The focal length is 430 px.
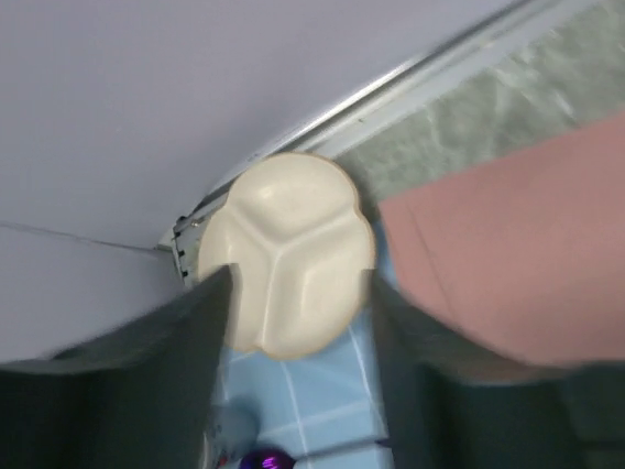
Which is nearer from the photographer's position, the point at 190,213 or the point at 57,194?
the point at 57,194

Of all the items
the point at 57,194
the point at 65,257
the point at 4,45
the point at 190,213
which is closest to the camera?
the point at 4,45

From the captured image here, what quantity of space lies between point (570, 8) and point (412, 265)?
0.27 meters

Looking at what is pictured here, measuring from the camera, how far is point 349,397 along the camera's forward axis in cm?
40.2

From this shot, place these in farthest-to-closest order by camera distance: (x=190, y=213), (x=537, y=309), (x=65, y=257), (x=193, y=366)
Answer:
1. (x=190, y=213)
2. (x=65, y=257)
3. (x=537, y=309)
4. (x=193, y=366)

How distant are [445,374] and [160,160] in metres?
0.43

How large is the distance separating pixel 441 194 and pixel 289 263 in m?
0.16

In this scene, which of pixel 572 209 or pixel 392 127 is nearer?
pixel 572 209

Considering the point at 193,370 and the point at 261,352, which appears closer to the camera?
the point at 193,370

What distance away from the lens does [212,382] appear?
0.376 ft

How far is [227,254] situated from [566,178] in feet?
1.12

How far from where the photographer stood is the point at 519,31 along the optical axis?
0.40 metres

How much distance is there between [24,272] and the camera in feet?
1.40

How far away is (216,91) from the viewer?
388 millimetres

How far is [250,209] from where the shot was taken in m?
0.48

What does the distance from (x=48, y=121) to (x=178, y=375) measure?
34.5 cm

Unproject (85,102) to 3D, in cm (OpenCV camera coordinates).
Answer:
(-18.3, -10.6, 34.4)

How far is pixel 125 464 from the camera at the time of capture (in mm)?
69

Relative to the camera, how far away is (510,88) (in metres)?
0.39

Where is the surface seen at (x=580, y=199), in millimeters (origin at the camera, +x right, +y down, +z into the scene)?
(216, -28, 343)

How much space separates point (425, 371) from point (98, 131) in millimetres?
391

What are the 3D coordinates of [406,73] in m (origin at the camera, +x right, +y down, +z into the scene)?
(0.100, -0.171, 0.452)

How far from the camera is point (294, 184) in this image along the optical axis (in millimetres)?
473
